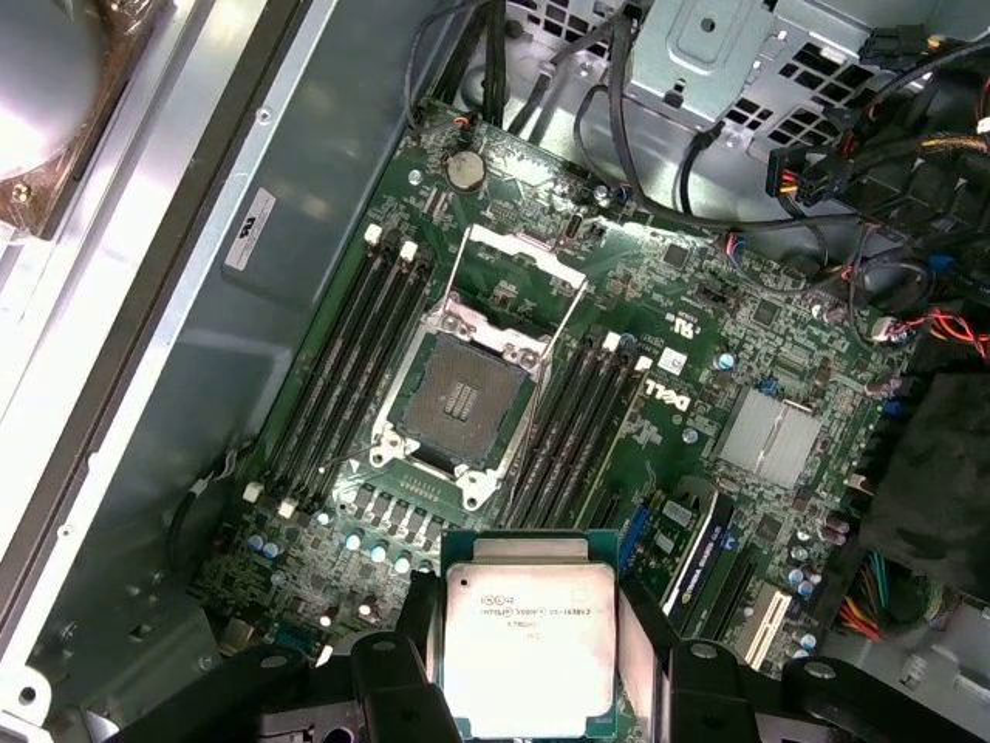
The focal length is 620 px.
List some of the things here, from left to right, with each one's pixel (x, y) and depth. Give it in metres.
1. black cable: [175, 561]; 0.279 m
2. black ram slot: [307, 401]; 0.330 m
3. black ram slot: [367, 338]; 0.329 m
4. black ram slot: [368, 287]; 0.329 m
5. black ram slot: [396, 325]; 0.326 m
6. black cable: [446, 89]; 0.346 m
7. black cable: [494, 84]; 0.343 m
8. green motherboard: [500, 338]; 0.324 m
9. black ram slot: [551, 489]; 0.330 m
10. black ram slot: [579, 472]; 0.329 m
11. black ram slot: [583, 372]; 0.328 m
12. black cable: [602, 31]; 0.313 m
13. black cable: [699, 143]; 0.341 m
14. black ram slot: [732, 592]; 0.324 m
15. black cable: [935, 62]; 0.244 m

